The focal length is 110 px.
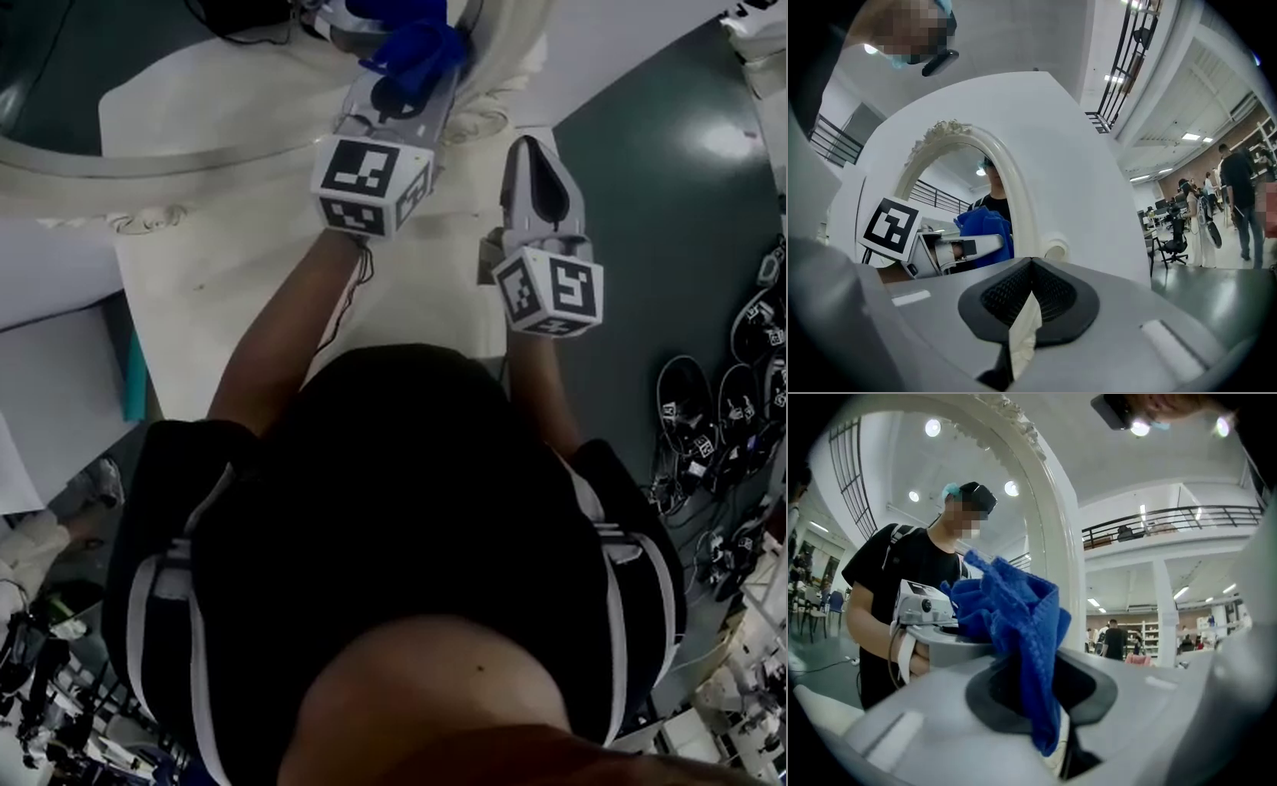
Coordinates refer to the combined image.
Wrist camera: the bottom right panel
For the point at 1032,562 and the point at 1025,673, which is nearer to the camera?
the point at 1025,673

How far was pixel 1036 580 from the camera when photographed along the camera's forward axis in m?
0.10

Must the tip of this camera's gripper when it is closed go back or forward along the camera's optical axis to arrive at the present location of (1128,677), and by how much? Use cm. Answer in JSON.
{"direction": "back", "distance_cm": 6.7}

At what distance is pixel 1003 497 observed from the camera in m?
3.38

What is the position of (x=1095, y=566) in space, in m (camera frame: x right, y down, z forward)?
(1.245, -0.475, 2.242)

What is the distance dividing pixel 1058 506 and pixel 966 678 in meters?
0.22

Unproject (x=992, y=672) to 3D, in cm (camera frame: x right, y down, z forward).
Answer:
(-2.8, 5.4, 6.3)

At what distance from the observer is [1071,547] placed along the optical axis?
0.525 feet

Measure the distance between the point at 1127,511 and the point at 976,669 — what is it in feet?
13.88

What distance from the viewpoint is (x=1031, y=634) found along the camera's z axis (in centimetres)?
7.8

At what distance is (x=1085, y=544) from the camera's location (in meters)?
2.72

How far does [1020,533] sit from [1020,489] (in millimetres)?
5272

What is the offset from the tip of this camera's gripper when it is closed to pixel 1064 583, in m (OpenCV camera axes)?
(0.030, -0.061, 0.033)

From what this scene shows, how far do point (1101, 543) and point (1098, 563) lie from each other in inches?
24.09

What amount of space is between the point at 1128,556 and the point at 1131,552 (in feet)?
0.29

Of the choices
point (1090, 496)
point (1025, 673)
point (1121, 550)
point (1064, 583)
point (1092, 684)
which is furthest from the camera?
point (1090, 496)

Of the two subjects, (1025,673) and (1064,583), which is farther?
(1064,583)

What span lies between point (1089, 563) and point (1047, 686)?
261.2 cm

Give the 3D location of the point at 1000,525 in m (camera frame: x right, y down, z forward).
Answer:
(-1.509, -2.703, 4.461)

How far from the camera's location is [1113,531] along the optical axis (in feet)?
7.74

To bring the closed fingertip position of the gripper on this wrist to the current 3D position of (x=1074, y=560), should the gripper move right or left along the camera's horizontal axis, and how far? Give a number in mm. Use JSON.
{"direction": "right", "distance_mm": 48}

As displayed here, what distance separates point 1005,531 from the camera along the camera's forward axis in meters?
4.78

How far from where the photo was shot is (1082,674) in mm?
62

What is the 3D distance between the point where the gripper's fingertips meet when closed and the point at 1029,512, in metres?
0.19

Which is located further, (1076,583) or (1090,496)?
(1090,496)

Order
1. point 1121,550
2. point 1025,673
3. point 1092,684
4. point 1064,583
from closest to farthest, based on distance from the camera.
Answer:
1. point 1092,684
2. point 1025,673
3. point 1064,583
4. point 1121,550

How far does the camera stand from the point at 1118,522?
2.25 m
